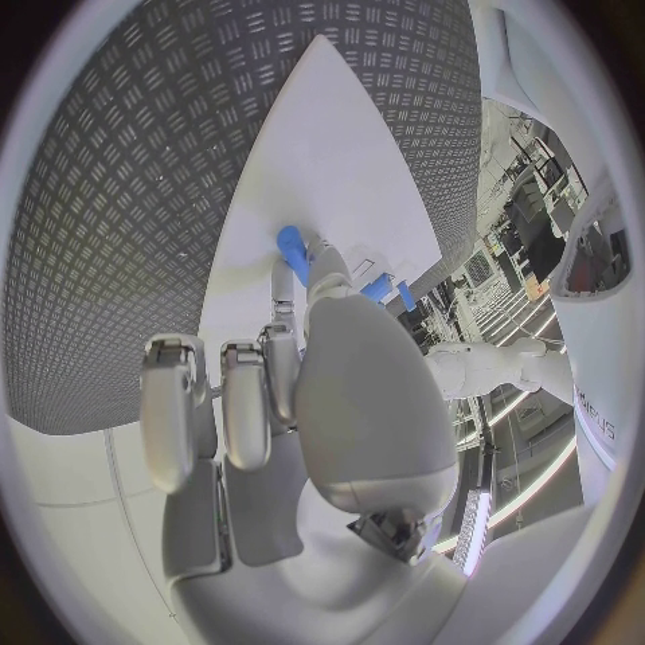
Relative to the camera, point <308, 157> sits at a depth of 7.7 cm.
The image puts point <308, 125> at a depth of 6.3 cm.
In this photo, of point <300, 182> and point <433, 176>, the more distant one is point <433, 176>.
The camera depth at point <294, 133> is 6.4 cm.
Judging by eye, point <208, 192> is 7.0 cm from the camera.
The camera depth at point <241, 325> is 17.9 cm.
